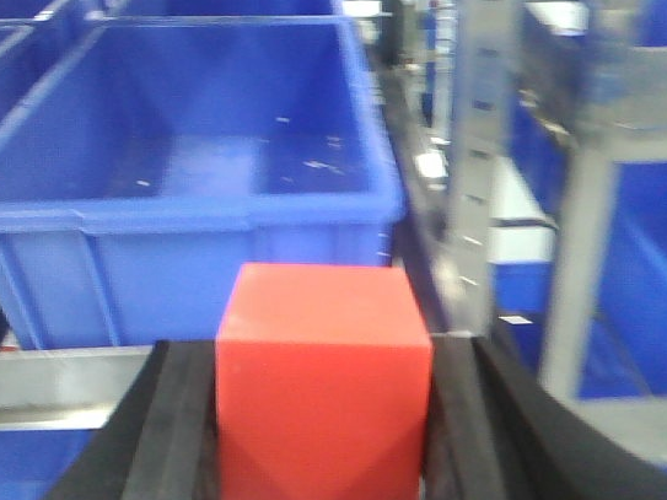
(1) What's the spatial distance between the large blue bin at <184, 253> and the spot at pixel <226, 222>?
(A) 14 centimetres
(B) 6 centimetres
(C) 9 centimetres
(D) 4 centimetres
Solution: B
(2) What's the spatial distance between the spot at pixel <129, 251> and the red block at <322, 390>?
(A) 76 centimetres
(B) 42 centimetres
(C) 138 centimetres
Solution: B
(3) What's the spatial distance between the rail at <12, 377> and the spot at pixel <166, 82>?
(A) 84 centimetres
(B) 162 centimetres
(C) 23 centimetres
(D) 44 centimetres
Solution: D
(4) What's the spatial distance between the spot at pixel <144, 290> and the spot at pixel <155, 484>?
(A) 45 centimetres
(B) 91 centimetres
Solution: A
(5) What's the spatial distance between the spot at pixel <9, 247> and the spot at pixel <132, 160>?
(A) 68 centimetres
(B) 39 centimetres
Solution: B
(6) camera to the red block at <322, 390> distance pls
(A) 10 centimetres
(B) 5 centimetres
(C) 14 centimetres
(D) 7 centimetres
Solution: A
